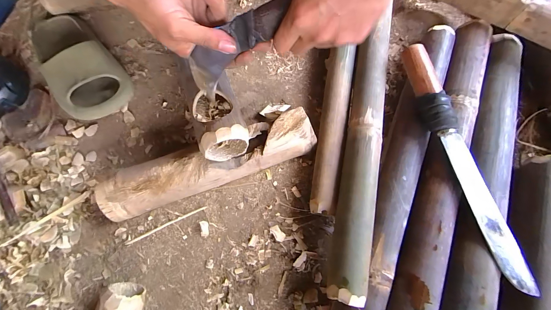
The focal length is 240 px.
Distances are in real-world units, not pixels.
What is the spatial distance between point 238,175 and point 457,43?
42.3 centimetres

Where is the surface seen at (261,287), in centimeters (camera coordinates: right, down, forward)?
(-1.9, 18.6, 33.1)

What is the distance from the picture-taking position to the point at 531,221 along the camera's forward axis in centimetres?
32.4

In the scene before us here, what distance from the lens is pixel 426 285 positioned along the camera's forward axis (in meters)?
0.287

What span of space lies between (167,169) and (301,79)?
0.272m

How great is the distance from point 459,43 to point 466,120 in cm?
14.5

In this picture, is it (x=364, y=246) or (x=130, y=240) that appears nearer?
(x=364, y=246)

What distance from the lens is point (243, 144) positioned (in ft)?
1.107

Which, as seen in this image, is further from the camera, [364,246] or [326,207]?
[326,207]

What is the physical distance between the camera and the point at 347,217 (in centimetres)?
29.6

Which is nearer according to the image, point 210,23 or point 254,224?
point 210,23

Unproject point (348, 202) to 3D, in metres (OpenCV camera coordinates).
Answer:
(0.094, 0.061, 0.303)

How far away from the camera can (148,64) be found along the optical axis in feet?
1.421

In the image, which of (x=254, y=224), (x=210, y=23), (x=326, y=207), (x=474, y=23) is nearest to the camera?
(x=210, y=23)

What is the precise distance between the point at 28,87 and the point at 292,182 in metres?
0.496

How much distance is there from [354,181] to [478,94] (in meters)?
0.249

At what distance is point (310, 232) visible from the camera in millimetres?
352

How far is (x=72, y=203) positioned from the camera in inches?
14.08

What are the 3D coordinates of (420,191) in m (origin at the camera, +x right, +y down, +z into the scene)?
(0.202, 0.051, 0.329)

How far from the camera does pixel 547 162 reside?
1.079ft

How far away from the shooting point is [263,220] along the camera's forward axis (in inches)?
14.02

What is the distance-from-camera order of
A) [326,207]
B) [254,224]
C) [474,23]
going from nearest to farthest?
[326,207] < [254,224] < [474,23]

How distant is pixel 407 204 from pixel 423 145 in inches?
3.69
